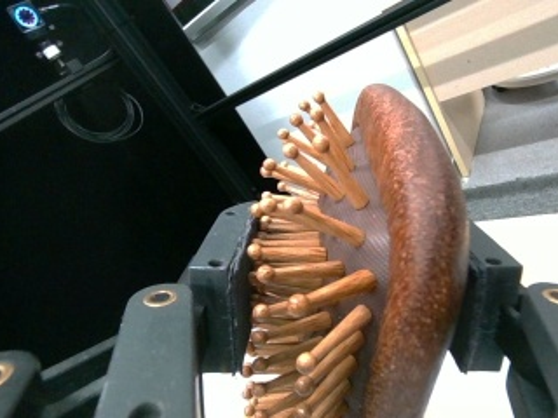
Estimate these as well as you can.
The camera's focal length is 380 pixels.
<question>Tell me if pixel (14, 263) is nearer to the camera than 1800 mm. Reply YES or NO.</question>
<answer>YES</answer>
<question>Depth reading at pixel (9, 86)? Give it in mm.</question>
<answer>1147 mm from the camera.</answer>
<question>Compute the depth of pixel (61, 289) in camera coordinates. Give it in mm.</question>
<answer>Roughly 1187 mm from the viewpoint.</answer>
